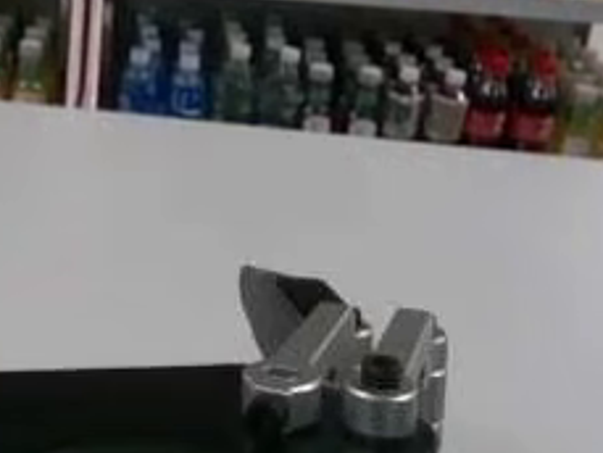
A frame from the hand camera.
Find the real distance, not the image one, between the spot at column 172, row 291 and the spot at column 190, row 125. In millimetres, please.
205 millimetres
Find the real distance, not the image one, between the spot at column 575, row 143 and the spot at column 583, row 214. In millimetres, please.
1018 millimetres
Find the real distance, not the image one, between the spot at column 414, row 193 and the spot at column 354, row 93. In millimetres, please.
946 millimetres
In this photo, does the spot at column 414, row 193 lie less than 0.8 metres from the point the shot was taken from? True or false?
true
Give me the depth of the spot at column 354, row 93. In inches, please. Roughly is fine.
The depth is 59 inches.
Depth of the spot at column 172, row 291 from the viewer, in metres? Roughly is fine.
The spot at column 172, row 291 sits about 0.43 metres away.
